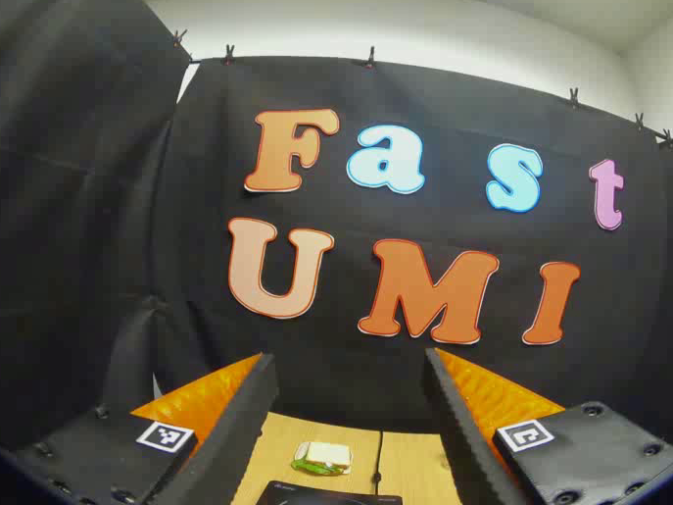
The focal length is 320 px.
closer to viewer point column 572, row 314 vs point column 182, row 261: Point column 572, row 314
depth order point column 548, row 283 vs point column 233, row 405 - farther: Point column 548, row 283
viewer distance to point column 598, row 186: 781 millimeters
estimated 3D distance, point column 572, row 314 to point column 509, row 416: 999 millimeters
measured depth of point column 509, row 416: 83 millimeters
